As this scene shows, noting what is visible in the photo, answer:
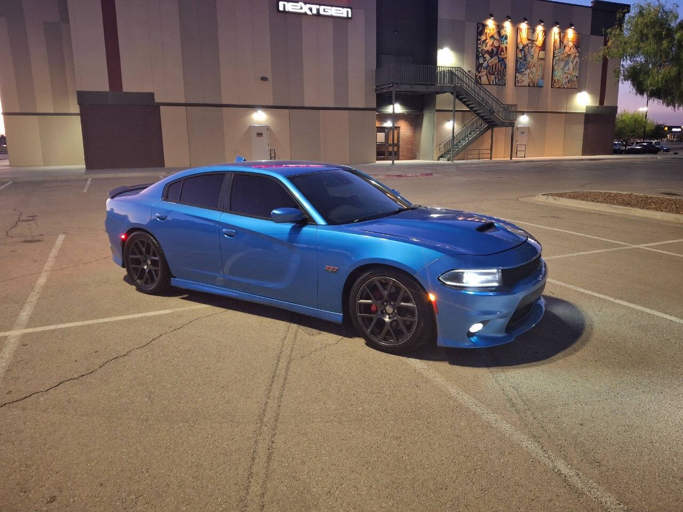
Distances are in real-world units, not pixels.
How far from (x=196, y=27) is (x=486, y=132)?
864 inches

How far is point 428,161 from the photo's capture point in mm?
36031

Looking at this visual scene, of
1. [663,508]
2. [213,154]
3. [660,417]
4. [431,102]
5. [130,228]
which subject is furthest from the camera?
[431,102]

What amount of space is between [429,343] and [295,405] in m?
1.51

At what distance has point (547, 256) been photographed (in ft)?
24.5

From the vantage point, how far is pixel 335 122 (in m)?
33.1

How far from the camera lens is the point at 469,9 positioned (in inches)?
1442

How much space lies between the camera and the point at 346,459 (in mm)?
2777

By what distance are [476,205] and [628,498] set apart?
10.9 metres

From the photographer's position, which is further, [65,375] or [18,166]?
[18,166]

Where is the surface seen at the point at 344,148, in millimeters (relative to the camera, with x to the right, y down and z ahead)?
(236, -7307, 33844)

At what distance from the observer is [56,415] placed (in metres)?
3.27

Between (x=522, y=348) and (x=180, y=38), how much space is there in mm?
29753

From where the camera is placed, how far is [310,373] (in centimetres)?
383

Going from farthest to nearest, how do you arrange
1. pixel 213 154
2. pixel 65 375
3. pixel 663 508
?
pixel 213 154 → pixel 65 375 → pixel 663 508

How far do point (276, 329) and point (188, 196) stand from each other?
1846 mm

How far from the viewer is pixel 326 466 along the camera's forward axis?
107 inches

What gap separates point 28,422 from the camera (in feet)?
10.5

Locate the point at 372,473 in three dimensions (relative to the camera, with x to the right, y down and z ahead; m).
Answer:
(0.16, 1.16, 2.66)

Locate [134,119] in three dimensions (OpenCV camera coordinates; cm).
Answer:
(-1201, -792, 2894)

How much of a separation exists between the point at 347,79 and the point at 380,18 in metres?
5.86
